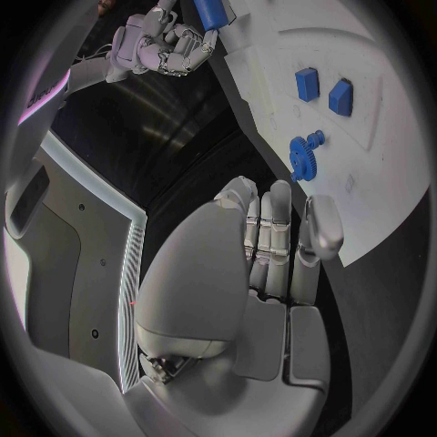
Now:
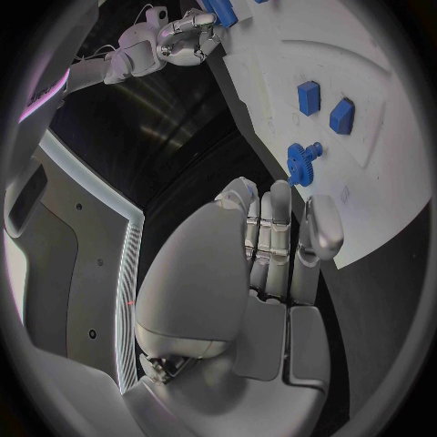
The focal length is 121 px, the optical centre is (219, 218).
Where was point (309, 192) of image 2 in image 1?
[312, 186]
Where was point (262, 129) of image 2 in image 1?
[264, 127]
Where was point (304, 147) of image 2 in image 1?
[306, 138]
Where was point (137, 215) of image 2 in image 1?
[139, 215]
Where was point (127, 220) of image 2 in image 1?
[129, 220]
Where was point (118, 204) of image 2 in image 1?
[121, 204]
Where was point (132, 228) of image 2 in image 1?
[135, 227]
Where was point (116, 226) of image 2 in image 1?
[119, 226]
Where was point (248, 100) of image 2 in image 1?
[250, 98]
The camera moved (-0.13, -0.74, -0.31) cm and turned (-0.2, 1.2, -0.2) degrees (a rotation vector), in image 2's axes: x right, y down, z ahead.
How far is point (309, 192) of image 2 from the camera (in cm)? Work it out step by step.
Match in image 1: (312, 186)
Lens distortion: too large to triangulate
Depth by eye ≈ 17.5 cm
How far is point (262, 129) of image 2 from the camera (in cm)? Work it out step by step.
Match in image 1: (264, 127)
Lens distortion: too large to triangulate
Depth by eye ≈ 26.1 cm
